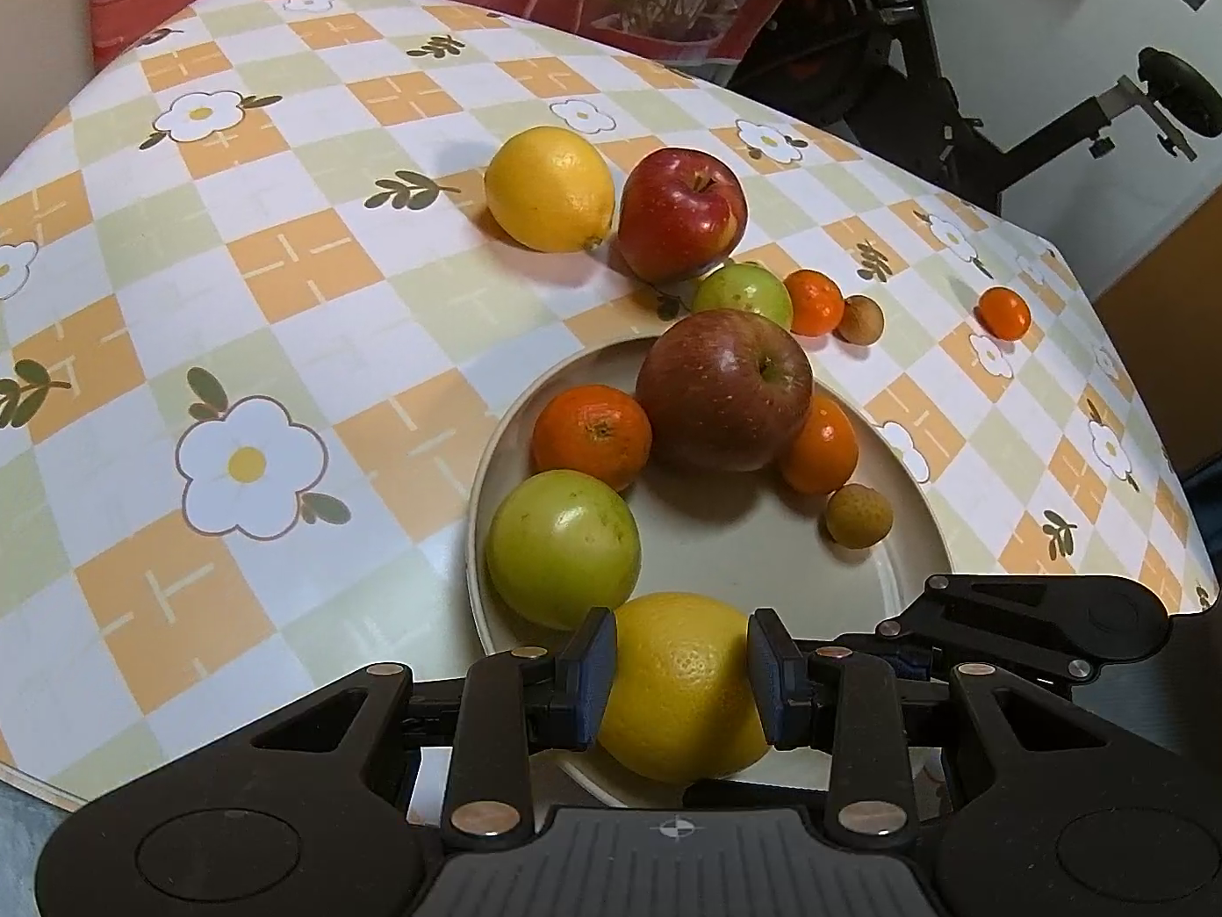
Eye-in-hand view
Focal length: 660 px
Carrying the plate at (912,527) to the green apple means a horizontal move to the left in the frame.
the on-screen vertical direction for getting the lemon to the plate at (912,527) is up
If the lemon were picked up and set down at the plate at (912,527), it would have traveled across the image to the right.
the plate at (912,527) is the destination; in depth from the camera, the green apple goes farther
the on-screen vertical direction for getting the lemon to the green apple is up
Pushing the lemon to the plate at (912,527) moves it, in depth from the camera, farther
